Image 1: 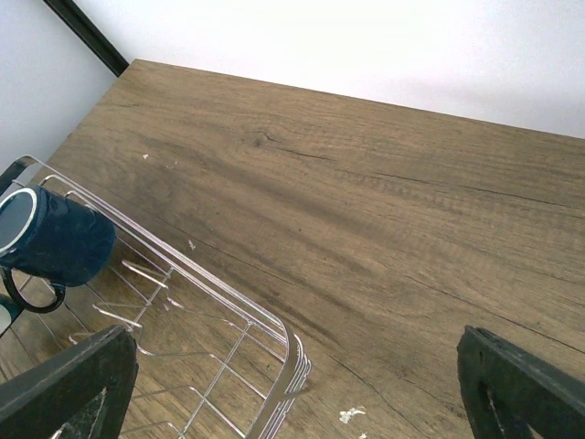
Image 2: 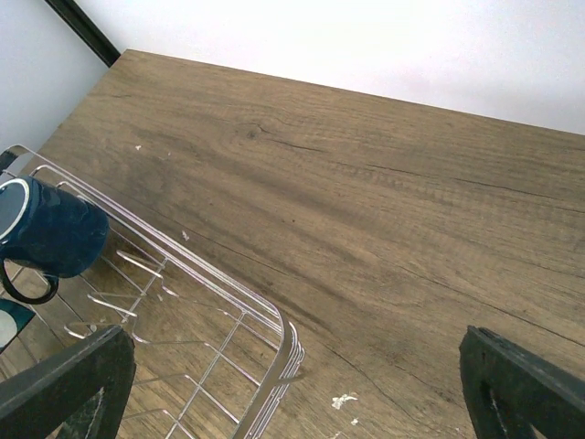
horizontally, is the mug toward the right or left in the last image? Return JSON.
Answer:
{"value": "left"}
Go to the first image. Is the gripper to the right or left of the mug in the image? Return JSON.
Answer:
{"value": "right"}
